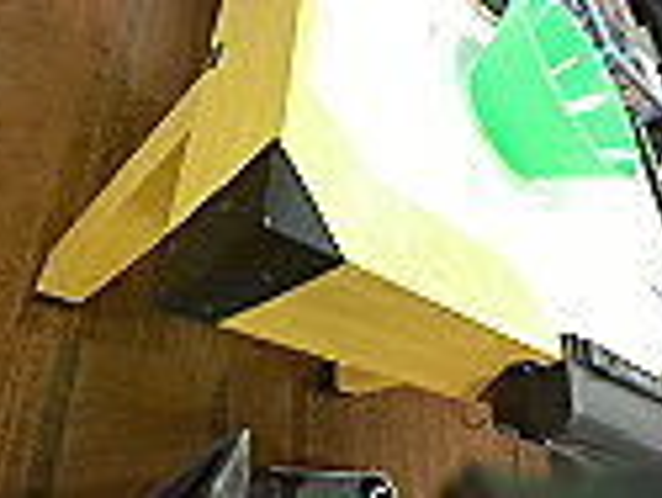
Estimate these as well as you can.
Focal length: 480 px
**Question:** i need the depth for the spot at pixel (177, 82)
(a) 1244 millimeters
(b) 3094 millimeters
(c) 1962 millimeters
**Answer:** a

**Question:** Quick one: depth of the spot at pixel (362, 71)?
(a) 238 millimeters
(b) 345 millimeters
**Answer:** b

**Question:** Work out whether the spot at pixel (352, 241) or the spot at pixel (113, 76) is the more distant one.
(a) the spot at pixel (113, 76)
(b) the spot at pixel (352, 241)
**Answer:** a

